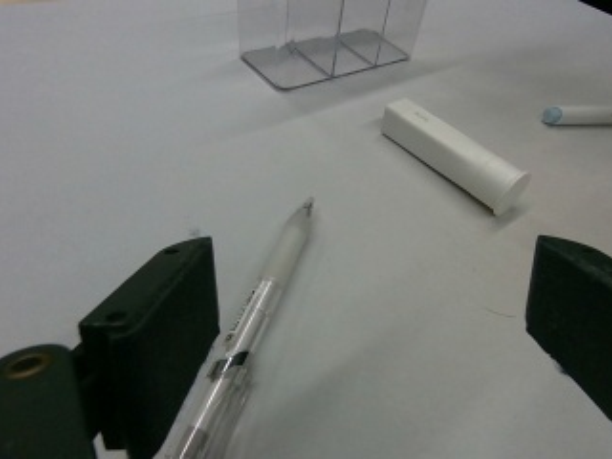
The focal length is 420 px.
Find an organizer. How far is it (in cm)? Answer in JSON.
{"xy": [310, 41], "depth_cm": 26.0}
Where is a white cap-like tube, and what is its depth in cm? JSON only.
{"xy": [473, 167], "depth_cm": 21.8}
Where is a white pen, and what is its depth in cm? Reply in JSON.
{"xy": [201, 431], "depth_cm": 13.2}
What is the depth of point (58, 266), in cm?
16.6
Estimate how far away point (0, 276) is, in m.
0.16
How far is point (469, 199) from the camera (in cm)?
22.9
